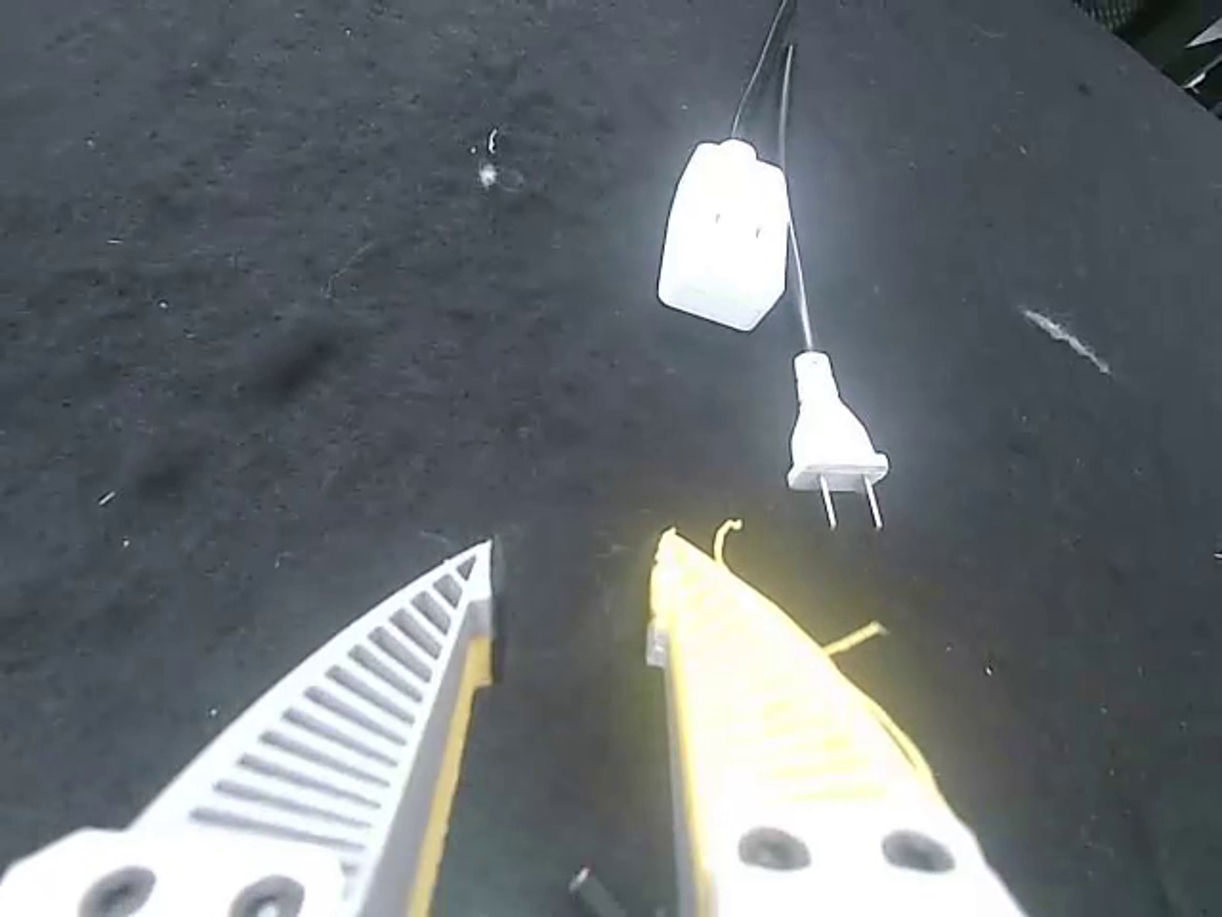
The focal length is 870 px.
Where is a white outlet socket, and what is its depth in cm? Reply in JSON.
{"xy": [726, 234], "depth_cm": 23.0}
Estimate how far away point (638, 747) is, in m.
0.189
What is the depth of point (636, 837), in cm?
18.1
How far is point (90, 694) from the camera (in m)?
0.165
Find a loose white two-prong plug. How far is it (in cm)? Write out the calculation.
Position in the image: (835, 436)
Edges: (791, 437), (871, 441)
Apparent size = sqrt((871 - 791)^2 + (441 - 437)^2) = 80 px
Actual size: about 2.0 cm
Depth = focal length * actual size / apparent size = 870 * 2.0 / 80 = 21.8 cm
